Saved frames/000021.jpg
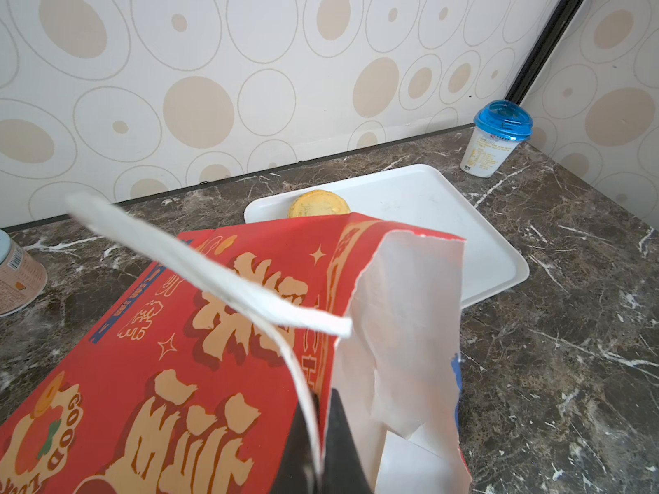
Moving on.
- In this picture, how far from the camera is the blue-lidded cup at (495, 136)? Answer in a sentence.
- Measured from the camera, the blue-lidded cup at (495, 136) is 19.9 inches away.
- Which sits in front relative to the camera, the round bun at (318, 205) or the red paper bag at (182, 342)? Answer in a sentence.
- In the comparison between the round bun at (318, 205) and the red paper bag at (182, 342), the closer to the camera is the red paper bag.
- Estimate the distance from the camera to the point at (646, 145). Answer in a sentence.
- Looking through the camera, the point at (646, 145) is about 22.6 inches away.
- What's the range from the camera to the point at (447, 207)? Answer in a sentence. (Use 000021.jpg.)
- Seen from the camera, the point at (447, 207) lies at a depth of 19.8 inches.
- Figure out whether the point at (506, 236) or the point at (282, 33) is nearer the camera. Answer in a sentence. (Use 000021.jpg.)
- For the point at (282, 33) versus the point at (506, 236), closer to the camera is the point at (282, 33).
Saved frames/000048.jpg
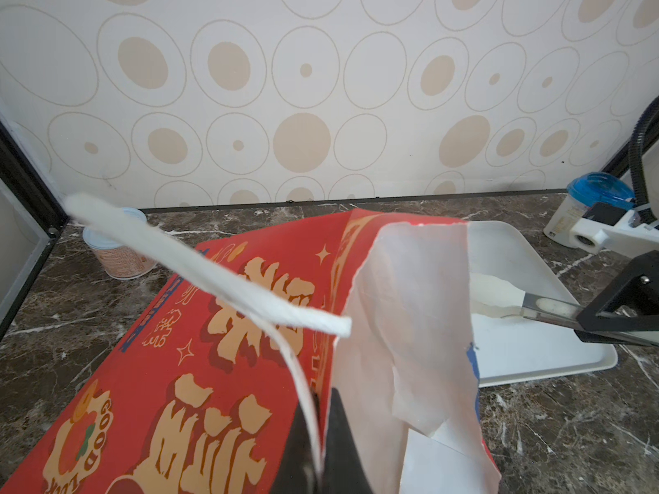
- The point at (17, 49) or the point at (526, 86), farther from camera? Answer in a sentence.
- Of the point at (17, 49) and the point at (526, 86), the one with the larger depth is the point at (526, 86).
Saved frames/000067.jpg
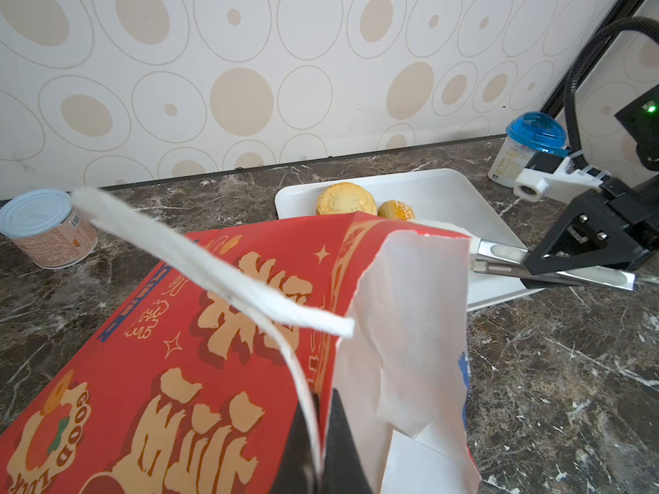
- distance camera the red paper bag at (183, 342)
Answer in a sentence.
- In this image, the depth of the red paper bag at (183, 342) is roughly 6.1 inches.
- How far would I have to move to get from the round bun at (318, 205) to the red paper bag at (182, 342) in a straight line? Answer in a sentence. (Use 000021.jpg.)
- The segment joining the round bun at (318, 205) and the red paper bag at (182, 342) has a length of 10.8 inches.
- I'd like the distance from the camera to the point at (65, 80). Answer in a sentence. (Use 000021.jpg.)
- Measured from the camera, the point at (65, 80) is 12.9 inches away.
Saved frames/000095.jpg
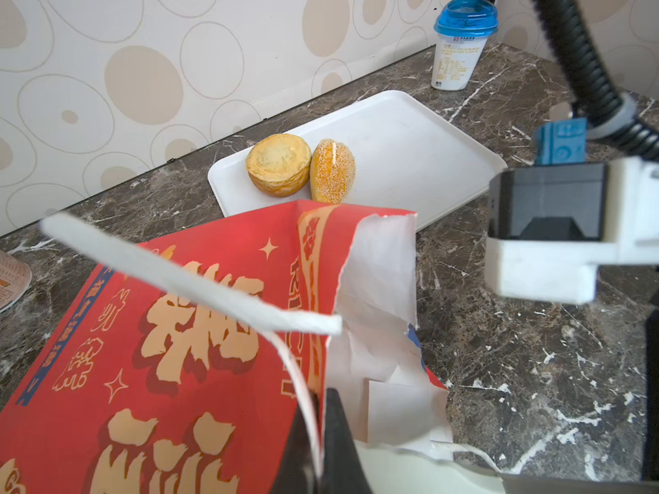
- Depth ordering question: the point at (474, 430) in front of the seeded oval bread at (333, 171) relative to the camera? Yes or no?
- Yes
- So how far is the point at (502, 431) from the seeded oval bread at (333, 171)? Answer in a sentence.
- A string stretched from the point at (502, 431) to the seeded oval bread at (333, 171) would measure 11.6 inches.
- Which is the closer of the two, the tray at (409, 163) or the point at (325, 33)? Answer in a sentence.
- Between the tray at (409, 163) and the point at (325, 33), the one more in the foreground is the tray at (409, 163).
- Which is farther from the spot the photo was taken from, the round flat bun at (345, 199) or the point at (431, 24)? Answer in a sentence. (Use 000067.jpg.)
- Of the round flat bun at (345, 199) and the point at (431, 24), the one farther from the camera is the point at (431, 24).
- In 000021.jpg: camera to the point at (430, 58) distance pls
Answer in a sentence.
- From the lens, the point at (430, 58) is about 22.2 inches away.
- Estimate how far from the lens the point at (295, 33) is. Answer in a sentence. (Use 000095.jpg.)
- The distance from the camera to the point at (295, 33) comes out to 19.5 inches.
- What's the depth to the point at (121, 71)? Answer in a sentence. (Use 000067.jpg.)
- The distance between the lens and the point at (121, 71) is 14.5 inches.
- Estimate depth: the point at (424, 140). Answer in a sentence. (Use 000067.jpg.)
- By my estimate, the point at (424, 140) is 26.6 inches from the camera.
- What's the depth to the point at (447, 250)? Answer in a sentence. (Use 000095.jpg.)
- The z-distance from the camera to the point at (447, 250) is 13.6 inches.
